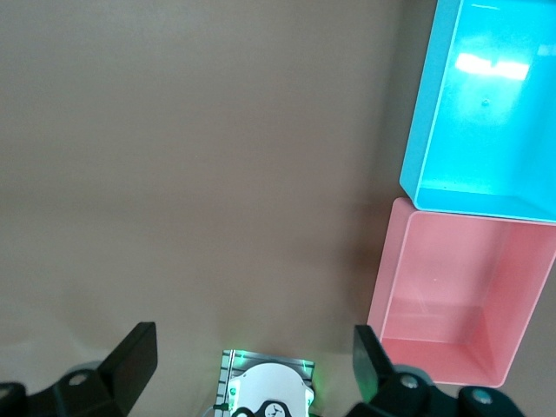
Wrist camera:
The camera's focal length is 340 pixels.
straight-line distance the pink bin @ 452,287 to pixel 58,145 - 76 centimeters.
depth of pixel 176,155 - 57 centimeters.
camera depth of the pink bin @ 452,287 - 65 centimeters.
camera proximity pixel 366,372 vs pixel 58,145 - Pixel 366,372.
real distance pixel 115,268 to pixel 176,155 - 26 centimeters.
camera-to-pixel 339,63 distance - 52 centimeters.
